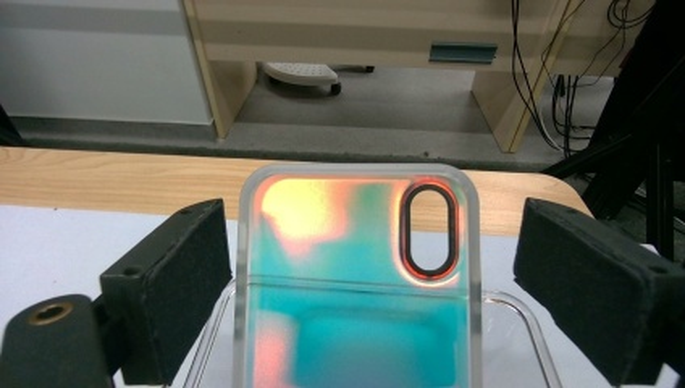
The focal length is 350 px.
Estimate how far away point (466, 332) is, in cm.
9.0
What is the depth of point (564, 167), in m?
1.019
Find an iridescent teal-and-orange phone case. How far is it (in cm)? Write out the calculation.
Location: (356, 283)
Edge pixels: (236, 275), (479, 275)
Size in the image = 479 − 236 = 243 px
Real size ≈ 6.4 cm
Depth = focal length × real size ÷ size in the image = 350 × 6.4 ÷ 243 = 9.2 cm
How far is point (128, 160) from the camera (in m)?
0.321
